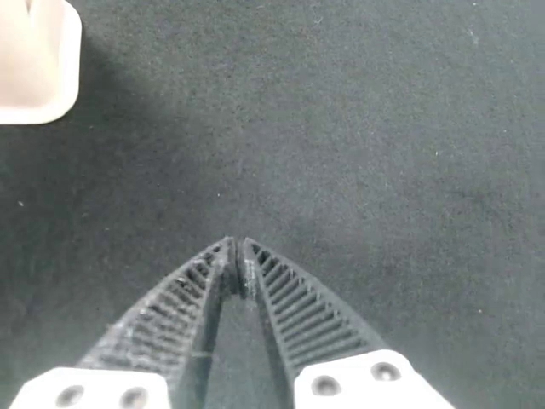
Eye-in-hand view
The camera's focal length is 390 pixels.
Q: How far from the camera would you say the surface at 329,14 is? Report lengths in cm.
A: around 21.5 centimetres
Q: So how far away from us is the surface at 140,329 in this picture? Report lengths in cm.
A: around 9.1 centimetres
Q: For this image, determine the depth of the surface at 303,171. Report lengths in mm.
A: around 186 millimetres
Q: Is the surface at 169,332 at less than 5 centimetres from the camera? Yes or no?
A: no
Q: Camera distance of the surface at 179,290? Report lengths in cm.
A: around 10.3 centimetres
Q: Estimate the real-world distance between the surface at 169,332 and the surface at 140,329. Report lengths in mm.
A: around 7 millimetres
